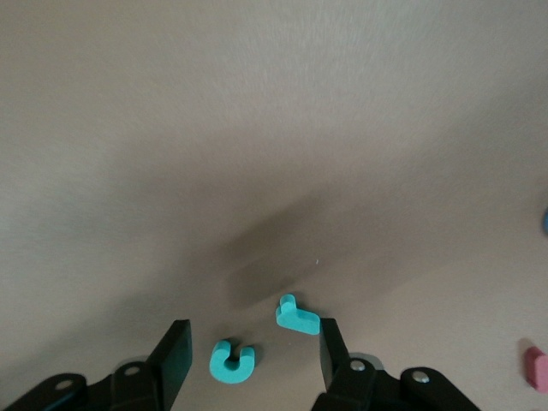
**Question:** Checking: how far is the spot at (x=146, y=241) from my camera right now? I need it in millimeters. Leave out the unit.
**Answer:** 171

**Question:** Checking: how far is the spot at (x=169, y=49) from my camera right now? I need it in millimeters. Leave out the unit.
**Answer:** 149

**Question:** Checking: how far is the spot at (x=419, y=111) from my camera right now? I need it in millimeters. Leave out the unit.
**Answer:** 162

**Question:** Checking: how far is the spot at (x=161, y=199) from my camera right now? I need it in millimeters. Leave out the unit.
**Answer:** 166

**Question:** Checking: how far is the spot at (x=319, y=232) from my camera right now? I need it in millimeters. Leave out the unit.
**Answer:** 175

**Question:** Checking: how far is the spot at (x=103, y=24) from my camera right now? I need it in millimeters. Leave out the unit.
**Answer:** 144

